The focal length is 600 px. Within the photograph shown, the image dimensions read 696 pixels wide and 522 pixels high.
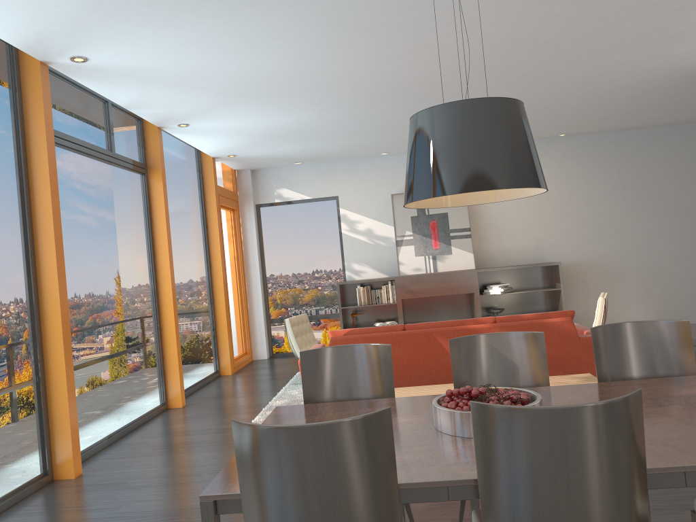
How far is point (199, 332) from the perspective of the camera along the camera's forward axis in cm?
805

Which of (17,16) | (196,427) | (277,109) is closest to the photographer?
(17,16)

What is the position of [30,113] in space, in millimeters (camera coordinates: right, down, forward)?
(-2393, -1071, 4549)

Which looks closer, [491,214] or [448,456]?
[448,456]

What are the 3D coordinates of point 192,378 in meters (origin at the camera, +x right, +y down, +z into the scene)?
(-1.97, 1.56, 7.64)

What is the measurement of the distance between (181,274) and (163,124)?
6.37 feet

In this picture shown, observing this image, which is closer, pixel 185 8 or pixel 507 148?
pixel 507 148

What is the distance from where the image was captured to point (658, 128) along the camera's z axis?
955cm

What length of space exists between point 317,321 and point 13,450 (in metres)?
6.21

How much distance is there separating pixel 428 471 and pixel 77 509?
9.60 feet

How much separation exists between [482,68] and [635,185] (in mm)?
5077

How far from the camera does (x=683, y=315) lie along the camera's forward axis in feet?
31.1

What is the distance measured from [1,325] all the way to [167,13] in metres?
2.40

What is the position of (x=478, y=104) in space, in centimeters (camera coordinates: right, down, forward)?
(47, -55, 219)

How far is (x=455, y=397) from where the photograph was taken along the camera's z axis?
7.98ft

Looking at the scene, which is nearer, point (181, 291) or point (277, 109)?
point (277, 109)

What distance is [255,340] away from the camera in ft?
32.6

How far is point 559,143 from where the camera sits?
9.68m

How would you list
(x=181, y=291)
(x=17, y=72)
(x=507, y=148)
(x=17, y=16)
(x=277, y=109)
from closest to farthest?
1. (x=507, y=148)
2. (x=17, y=16)
3. (x=17, y=72)
4. (x=277, y=109)
5. (x=181, y=291)

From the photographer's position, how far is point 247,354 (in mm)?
9776

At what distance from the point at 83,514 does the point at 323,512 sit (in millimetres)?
2777

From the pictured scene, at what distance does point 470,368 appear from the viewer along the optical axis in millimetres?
3099

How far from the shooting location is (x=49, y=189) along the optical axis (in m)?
4.53
